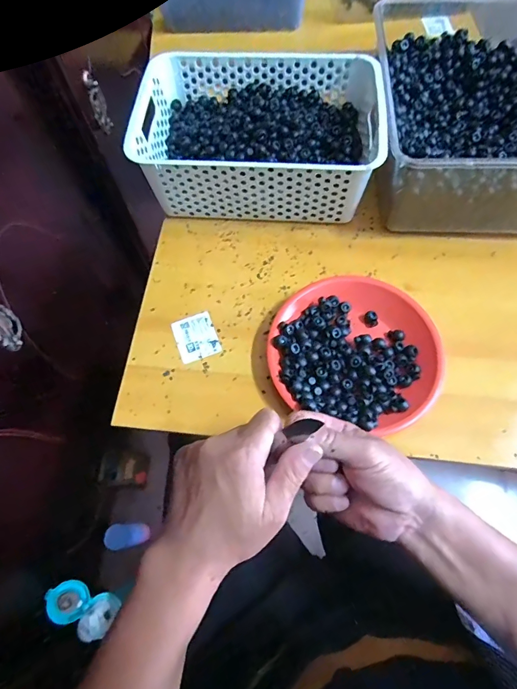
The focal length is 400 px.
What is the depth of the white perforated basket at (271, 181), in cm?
55.0
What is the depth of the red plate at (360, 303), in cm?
46.6
